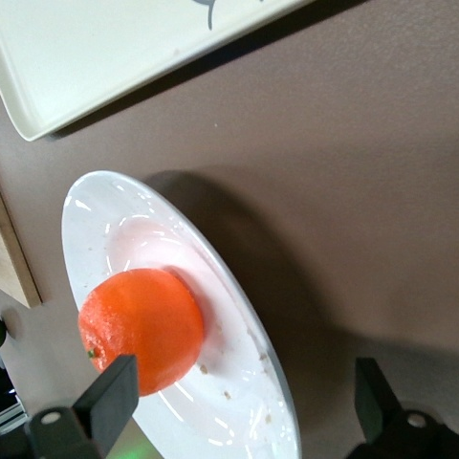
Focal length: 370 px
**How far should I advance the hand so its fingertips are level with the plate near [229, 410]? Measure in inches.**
The plate near [229, 410] is 2.7 in ahead.

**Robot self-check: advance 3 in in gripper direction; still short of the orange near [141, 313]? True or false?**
false

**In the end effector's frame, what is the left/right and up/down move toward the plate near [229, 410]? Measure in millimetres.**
It's 17 mm left and 66 mm down in the gripper's frame.

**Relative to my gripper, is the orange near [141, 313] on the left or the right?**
Left, judging by the image.

